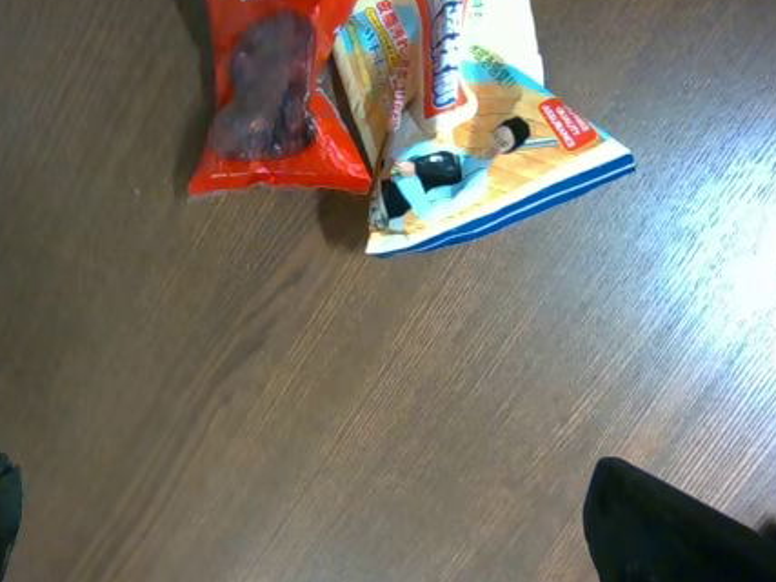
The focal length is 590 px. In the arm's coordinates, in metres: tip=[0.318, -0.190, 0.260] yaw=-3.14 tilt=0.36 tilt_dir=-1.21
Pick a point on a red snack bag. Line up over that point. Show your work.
Red snack bag: at (271, 71)
Spot straight below the gripper: (360, 286)
Offset right in the picture ≈ -0.046 m
Offset up in the picture ≈ 0.117 m
Picture right, in the arm's axes = (cos(yaw), sin(yaw)) = (cos(-3.14), sin(-3.14)) = (-1.000, -0.002)
Picture up, in the arm's axes = (-sin(yaw), cos(yaw)) = (0.002, -1.000)
Move = offset right × picture right + offset up × picture up = -0.046 × (-1.000, -0.002) + 0.117 × (0.002, -1.000) = (0.046, -0.117) m
Target = tip + move = (0.318, -0.190) + (0.046, -0.117) = (0.364, -0.307) m
Length of the move = √(0.046² + (-0.117)²) = 0.126 m
Lined up before moving (within 0.02 m)? 0.126 ≥ 0.02, so no
